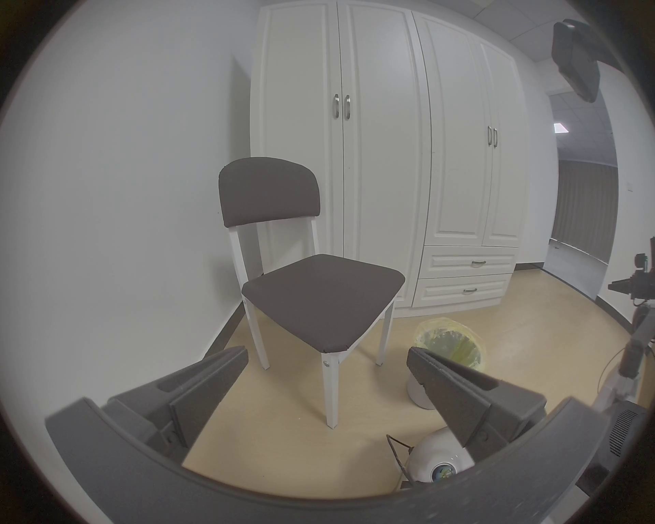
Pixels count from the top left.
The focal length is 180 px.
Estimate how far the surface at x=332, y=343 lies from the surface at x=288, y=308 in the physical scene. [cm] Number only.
13.5
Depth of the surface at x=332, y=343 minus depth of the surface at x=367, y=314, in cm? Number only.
-6.9
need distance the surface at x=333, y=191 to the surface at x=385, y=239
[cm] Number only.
32.2
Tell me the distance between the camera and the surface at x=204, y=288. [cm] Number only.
67.8
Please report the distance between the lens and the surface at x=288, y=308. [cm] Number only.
37.9
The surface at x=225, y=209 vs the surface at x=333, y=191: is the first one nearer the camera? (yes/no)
yes
